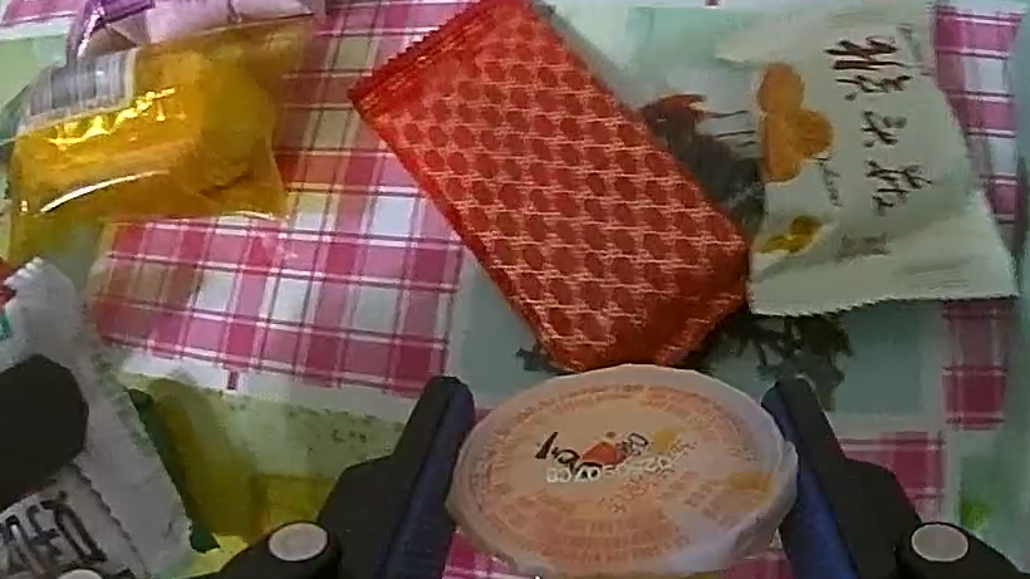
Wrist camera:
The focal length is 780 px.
[request] How broad is the red packet located at 590,227? [centimeters] No need to be exact.
[reply] 5
[request] What distance separates the orange-lidded jelly cup located at 626,489 from the camera? [centimeters] No need to be exact.
[reply] 9
